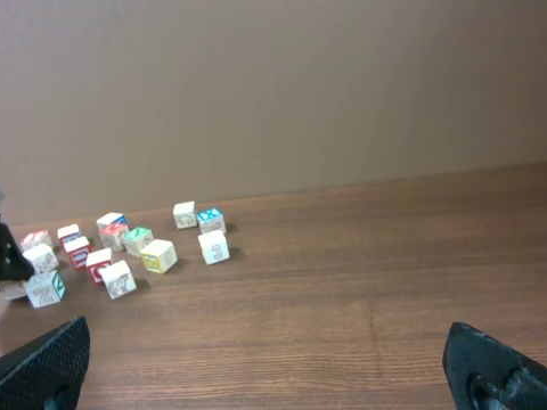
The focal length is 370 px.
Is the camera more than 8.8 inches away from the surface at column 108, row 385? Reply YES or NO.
YES

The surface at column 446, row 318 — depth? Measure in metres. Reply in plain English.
Looking through the camera, the surface at column 446, row 318 is about 0.341 metres away.

